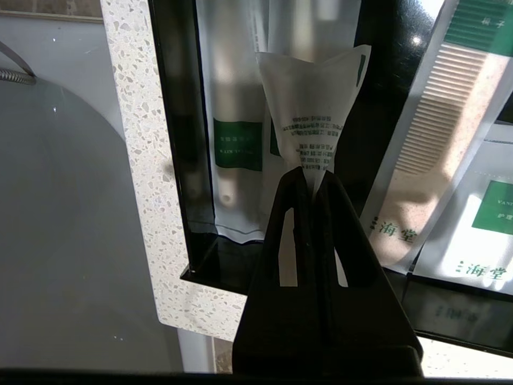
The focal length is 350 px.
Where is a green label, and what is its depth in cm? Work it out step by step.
Position in the image: (228, 133)
Opposite edges: (214, 142), (261, 146)
Apparent size = √((261 - 214)² + (146 - 142)²) = 47 px
True size ≈ 2.7 cm
Depth = focal length · true size / apparent size = 350 · 2.7 / 47 = 20.1 cm
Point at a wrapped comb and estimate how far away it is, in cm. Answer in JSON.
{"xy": [435, 138], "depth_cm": 16.2}
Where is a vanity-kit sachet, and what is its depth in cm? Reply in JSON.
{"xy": [505, 214], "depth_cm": 17.0}
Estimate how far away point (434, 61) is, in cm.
14.4
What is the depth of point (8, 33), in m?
0.47
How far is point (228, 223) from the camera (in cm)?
22.1
